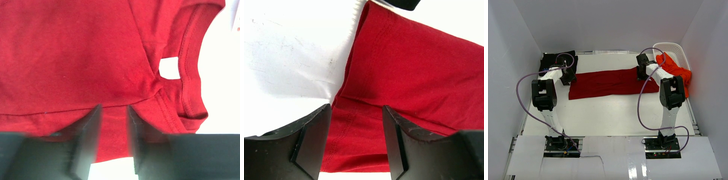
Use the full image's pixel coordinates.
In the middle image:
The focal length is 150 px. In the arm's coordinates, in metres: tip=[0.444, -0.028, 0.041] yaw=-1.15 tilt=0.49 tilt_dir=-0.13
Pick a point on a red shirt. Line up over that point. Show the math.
Red shirt: pixel (409, 63)
Where the gripper would land: (352, 100)
Gap right in the picture ≈ 0.062 m
Gap up in the picture ≈ 0.037 m
Picture right, in the arm's axes = (cos(yaw), sin(yaw)) = (cos(-1.15), sin(-1.15)) = (0.408, -0.913)
Picture up, in the arm's axes = (-sin(yaw), cos(yaw)) = (0.913, 0.408)
Move = gap right * picture right + gap up * picture up = 0.062 * (0.408, -0.913) + 0.037 * (0.913, 0.408) = (0.059, -0.042) m
Goal = tip + move = (0.444, -0.028) + (0.059, -0.042) = (0.503, -0.070) m
Length of the move = sqrt(0.059^2 + (-0.042)^2) = 0.072 m
Lined up before moving (within 0.02 m)? 0.072 >= 0.02, so no
